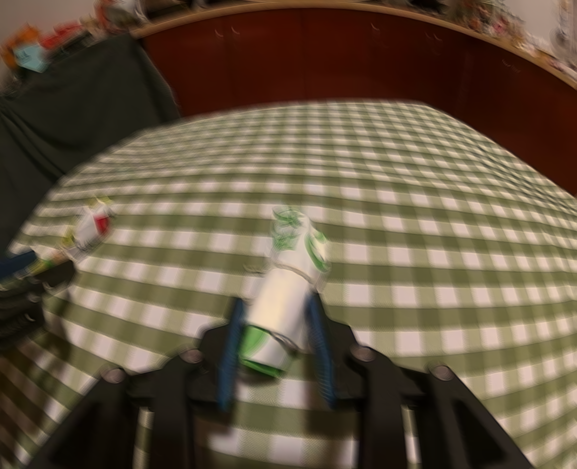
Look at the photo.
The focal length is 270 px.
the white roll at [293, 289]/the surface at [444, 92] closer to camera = the white roll at [293, 289]
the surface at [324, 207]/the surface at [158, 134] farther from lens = the surface at [158, 134]
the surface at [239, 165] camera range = 23 centimeters
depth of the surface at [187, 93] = 101 centimeters
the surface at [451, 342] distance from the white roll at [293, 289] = 10 centimeters
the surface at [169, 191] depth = 21 centimeters
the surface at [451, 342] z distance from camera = 12 centimeters
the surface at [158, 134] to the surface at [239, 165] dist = 21 centimeters
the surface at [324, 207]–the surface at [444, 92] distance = 163 centimeters
